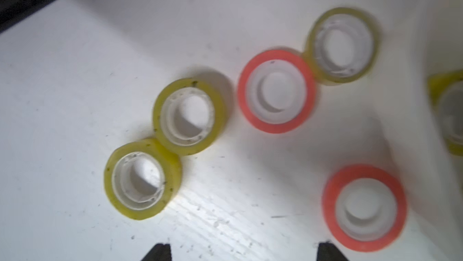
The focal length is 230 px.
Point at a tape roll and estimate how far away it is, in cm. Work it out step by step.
Pixel: (137, 197)
Edges: (115, 208), (164, 148)
Span in the image = √((164 - 115)² + (208 - 148)²) = 77 px
True span ≈ 5.0 cm
Distance from the camera = focal length · true span / span in the image = 230 · 5.0 / 77 = 14.9 cm
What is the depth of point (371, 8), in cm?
15.4
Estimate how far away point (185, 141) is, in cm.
15.1
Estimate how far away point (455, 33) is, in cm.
15.0
